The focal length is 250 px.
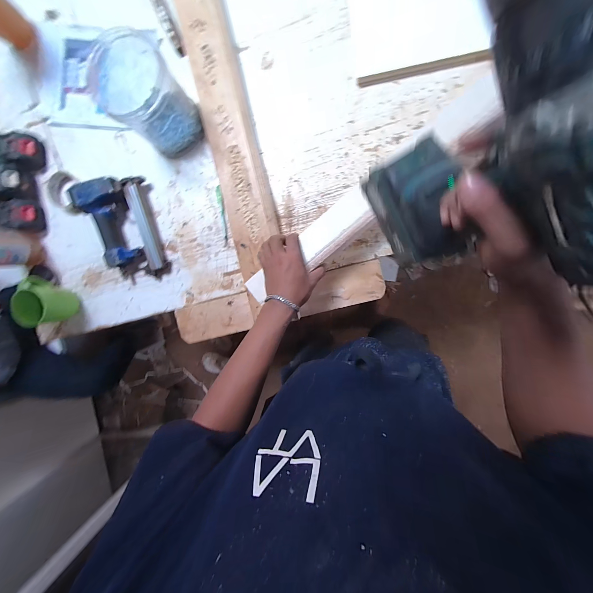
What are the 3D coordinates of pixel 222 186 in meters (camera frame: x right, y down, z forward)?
(-0.165, -0.242, 0.556)

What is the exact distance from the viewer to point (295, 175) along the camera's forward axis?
0.552 metres

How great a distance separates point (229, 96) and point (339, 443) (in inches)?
26.33

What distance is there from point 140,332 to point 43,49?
1.162 meters

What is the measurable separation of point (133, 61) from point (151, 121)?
0.204 metres

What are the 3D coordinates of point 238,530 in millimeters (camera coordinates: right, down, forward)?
(-42, 169, 182)

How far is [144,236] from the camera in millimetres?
592

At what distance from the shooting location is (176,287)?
61.1cm

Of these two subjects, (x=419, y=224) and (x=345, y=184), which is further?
(x=345, y=184)

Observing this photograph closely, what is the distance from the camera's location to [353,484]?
0.213 m

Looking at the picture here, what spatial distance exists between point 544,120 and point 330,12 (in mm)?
652

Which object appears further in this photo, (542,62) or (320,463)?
(320,463)

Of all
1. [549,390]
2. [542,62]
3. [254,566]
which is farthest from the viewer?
[549,390]

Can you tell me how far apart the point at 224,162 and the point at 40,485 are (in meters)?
2.209

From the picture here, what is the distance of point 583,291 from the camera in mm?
1194

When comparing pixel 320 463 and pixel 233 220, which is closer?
pixel 320 463

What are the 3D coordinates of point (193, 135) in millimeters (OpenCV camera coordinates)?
(-227, -356, 555)

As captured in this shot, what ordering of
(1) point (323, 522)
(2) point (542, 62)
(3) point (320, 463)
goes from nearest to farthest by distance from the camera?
(2) point (542, 62), (1) point (323, 522), (3) point (320, 463)

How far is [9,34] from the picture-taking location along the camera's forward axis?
0.579 m

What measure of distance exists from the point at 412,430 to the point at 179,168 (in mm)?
677

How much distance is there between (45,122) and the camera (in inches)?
24.21

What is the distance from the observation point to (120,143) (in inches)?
23.62

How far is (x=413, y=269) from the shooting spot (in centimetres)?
132.1
